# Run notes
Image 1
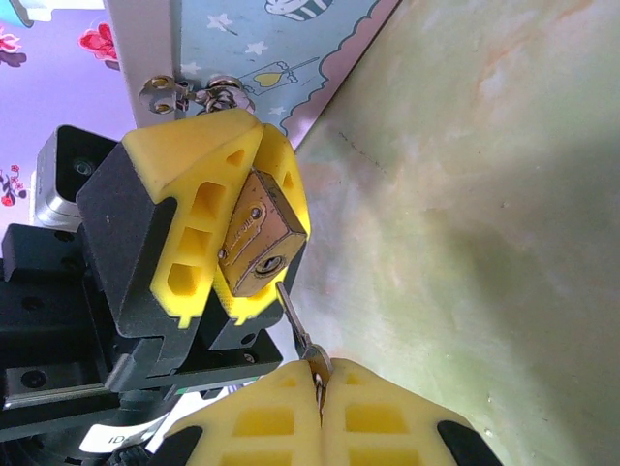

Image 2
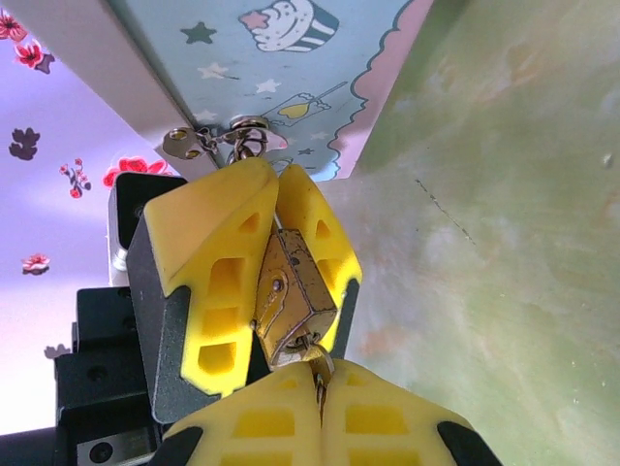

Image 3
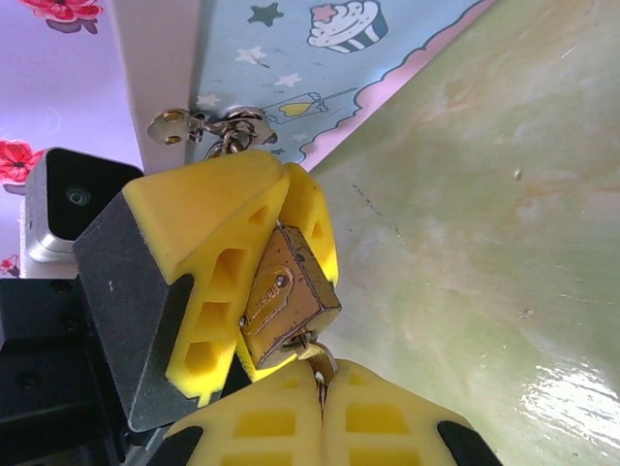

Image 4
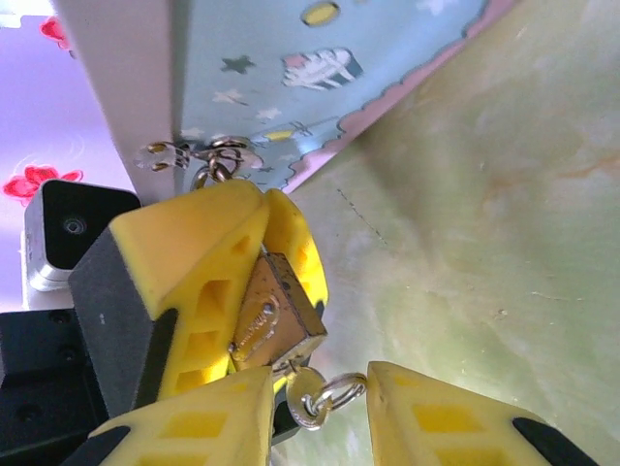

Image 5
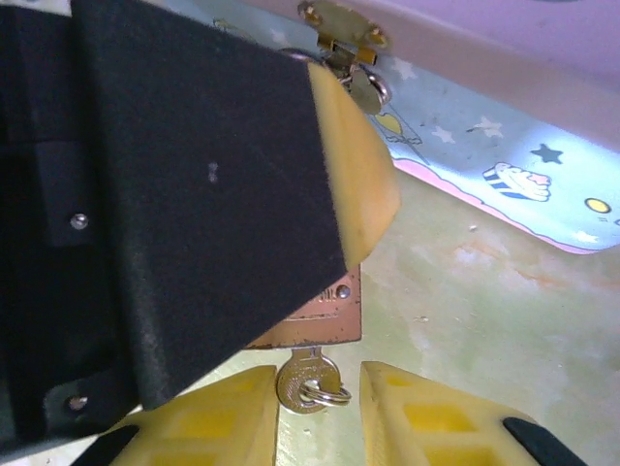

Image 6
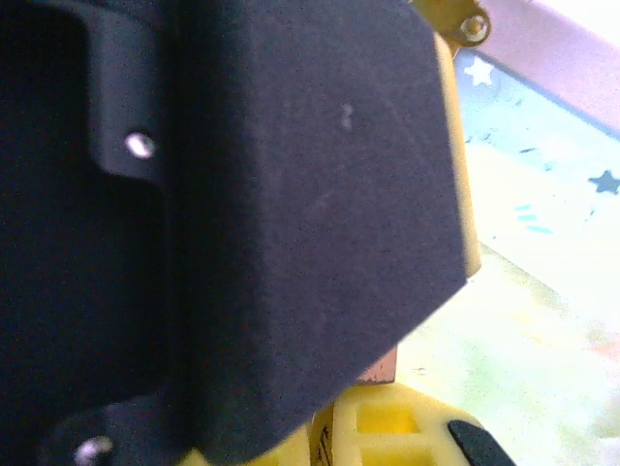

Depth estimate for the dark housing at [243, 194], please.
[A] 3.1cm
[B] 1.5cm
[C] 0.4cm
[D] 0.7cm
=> [A]
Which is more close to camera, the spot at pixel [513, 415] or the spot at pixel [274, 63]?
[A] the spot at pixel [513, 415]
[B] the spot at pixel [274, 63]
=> [B]
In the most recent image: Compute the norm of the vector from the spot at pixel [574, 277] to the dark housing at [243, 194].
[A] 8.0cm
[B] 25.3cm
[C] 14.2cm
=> [C]
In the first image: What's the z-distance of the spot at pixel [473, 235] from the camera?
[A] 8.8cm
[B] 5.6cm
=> [A]
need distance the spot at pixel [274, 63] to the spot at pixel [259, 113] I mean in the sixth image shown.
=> 0.6cm
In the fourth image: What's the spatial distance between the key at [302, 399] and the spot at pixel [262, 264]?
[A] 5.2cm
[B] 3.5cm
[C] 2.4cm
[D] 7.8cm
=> [B]
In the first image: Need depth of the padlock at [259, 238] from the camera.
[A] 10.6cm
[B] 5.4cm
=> [A]
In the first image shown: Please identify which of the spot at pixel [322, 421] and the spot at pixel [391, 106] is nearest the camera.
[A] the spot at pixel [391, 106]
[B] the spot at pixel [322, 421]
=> [B]
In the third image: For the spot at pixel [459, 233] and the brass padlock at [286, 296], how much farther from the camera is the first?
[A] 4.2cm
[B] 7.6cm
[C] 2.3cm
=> [C]
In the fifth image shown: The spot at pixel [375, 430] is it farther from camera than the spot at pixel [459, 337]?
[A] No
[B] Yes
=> [A]
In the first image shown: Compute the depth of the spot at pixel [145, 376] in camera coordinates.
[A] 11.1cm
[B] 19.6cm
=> [A]
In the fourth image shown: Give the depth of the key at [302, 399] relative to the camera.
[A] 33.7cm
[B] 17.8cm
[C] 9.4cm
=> [C]
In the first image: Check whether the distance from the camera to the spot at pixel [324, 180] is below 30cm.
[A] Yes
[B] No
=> [A]
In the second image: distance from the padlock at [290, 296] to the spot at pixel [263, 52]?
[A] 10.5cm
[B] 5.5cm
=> [B]
